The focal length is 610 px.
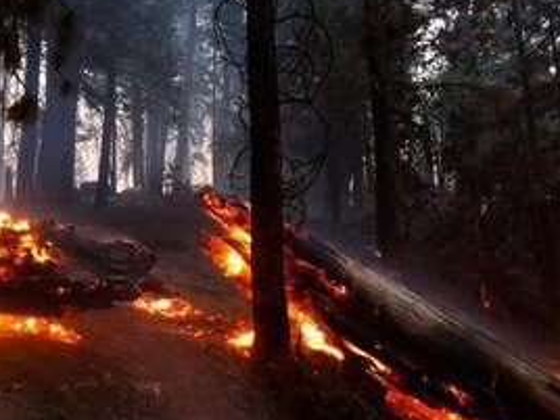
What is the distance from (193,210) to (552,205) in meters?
13.4

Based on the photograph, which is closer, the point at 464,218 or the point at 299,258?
the point at 299,258

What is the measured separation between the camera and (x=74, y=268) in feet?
34.0

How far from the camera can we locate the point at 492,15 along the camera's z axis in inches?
670

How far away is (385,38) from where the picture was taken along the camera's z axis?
12160 mm

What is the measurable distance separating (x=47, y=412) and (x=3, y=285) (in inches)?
157

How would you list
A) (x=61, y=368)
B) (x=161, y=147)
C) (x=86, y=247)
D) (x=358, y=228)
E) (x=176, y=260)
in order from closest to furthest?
(x=61, y=368), (x=86, y=247), (x=176, y=260), (x=358, y=228), (x=161, y=147)

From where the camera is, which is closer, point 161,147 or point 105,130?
point 105,130

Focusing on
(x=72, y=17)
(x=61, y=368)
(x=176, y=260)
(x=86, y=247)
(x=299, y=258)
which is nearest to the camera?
(x=61, y=368)

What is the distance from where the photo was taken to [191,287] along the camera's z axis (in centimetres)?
1238

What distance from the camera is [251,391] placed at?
7061 millimetres

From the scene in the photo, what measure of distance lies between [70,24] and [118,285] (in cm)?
442

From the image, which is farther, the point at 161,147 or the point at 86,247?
the point at 161,147

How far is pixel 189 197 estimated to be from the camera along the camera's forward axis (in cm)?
2695

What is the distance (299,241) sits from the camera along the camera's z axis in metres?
9.19

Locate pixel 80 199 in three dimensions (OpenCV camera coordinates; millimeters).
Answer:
(-9202, -436, 27950)

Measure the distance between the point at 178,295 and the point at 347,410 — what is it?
16.6 feet

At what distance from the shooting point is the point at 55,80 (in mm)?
27279

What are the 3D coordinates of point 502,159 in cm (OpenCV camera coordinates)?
(623, -138, 1723)

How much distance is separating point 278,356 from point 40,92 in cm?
2968

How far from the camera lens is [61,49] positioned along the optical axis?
24.9 ft

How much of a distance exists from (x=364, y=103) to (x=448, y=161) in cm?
843

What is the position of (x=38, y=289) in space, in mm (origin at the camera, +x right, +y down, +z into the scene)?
(-3669, 1218, 9148)
